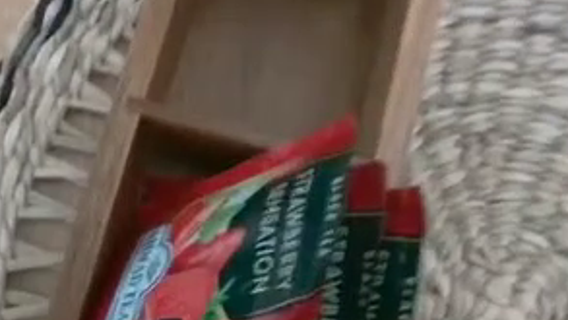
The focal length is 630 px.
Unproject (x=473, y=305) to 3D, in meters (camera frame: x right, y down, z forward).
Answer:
(0.063, 0.049, 0.213)

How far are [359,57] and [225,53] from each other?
1.78 inches

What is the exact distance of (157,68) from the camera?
0.175m

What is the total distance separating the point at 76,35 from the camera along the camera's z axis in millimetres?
219

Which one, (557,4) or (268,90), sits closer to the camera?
(268,90)

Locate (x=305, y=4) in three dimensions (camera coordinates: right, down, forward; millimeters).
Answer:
(7, -52, 224)

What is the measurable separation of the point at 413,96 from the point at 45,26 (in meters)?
0.129

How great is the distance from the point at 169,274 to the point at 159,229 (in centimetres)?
2.1

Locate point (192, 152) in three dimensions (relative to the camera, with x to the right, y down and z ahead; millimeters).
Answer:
(-26, -2, 178)

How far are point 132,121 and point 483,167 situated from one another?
124 mm

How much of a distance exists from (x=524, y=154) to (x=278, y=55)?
3.62 inches

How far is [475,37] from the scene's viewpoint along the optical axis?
0.780ft

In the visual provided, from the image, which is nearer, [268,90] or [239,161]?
[239,161]

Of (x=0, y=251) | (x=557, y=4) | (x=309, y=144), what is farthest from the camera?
(x=557, y=4)

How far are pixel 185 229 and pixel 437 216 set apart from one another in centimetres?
9.7

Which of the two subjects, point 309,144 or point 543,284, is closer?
point 309,144

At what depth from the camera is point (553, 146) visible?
0.232 metres

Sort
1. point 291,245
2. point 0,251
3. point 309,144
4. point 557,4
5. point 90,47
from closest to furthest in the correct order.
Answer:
1. point 291,245
2. point 309,144
3. point 0,251
4. point 90,47
5. point 557,4

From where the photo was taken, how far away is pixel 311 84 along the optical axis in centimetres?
21.9

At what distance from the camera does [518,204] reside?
0.222 metres

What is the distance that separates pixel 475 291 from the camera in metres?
0.214

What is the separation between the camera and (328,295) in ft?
0.473

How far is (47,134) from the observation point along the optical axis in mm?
209
